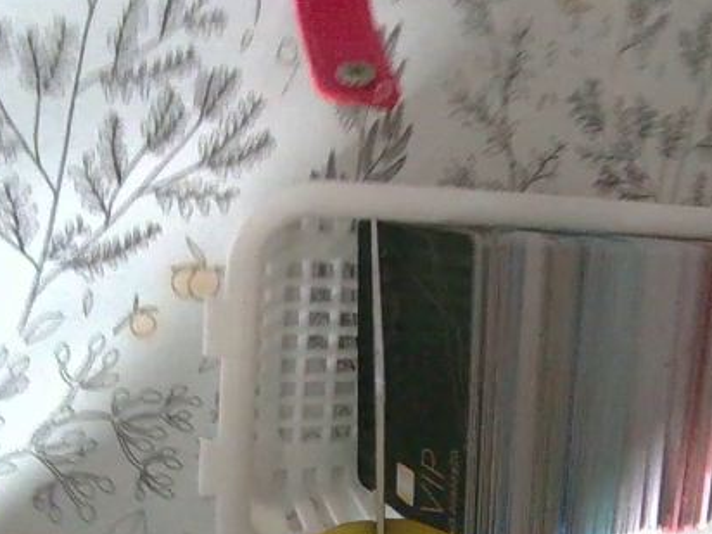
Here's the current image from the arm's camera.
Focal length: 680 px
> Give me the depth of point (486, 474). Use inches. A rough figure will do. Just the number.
7
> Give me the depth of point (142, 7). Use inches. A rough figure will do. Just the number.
7
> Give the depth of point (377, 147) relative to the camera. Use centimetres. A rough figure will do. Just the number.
20
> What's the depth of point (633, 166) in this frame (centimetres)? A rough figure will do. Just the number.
24
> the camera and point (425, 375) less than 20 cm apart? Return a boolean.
true
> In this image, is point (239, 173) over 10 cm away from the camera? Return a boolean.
true
